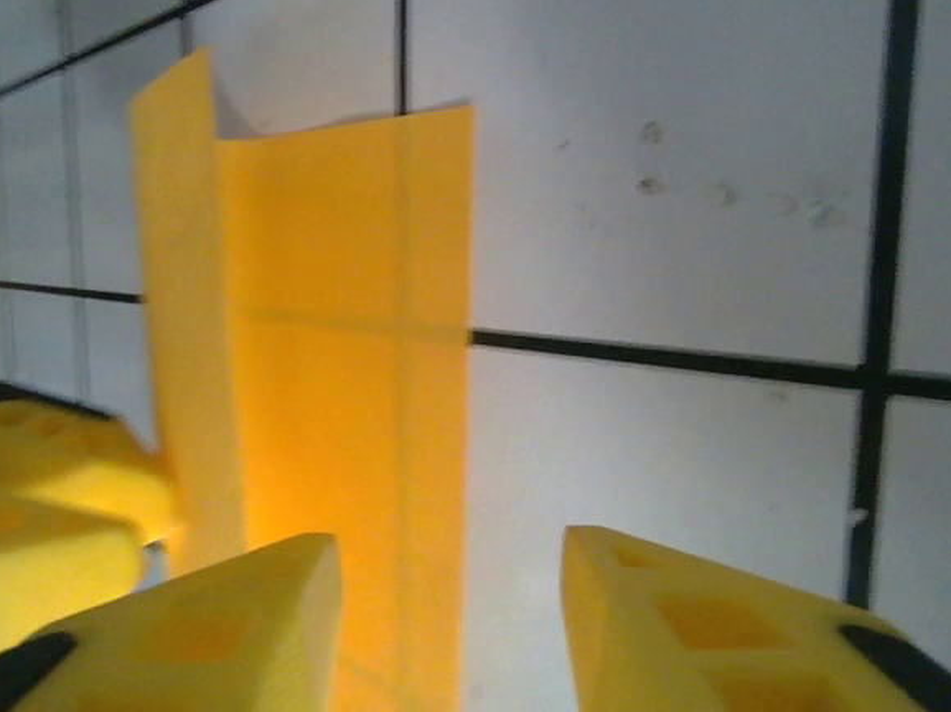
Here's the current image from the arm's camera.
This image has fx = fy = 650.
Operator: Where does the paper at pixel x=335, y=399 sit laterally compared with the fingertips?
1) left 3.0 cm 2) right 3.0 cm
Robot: 1
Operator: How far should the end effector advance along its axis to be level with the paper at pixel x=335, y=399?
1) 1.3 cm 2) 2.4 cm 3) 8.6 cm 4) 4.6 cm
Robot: 3
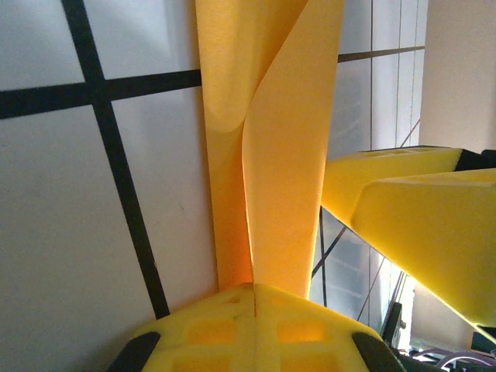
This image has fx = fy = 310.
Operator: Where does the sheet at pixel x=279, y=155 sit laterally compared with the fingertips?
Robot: right 0.8 cm
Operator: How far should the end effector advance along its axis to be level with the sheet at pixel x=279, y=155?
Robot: 2.0 cm
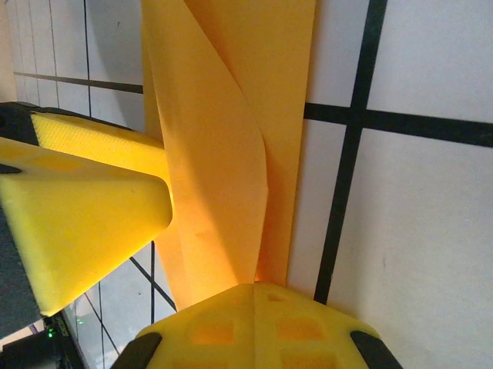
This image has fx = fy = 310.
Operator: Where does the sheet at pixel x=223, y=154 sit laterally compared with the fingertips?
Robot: left 0.9 cm
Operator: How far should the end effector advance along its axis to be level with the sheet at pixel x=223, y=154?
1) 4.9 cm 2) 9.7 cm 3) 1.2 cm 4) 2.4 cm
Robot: 4
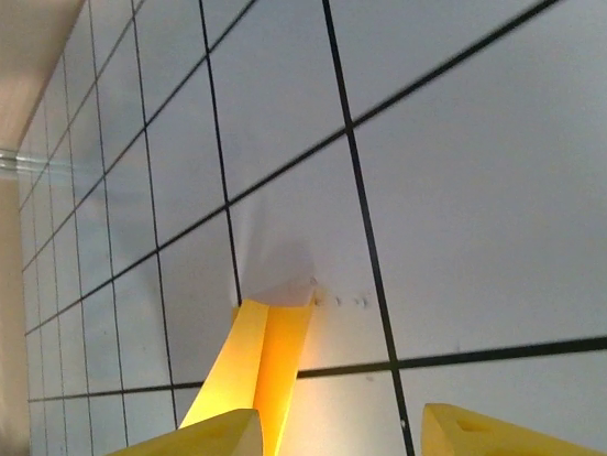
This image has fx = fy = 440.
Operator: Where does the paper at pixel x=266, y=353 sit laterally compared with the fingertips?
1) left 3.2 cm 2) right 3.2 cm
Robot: 1
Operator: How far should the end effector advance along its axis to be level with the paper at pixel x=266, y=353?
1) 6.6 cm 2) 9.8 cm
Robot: 2
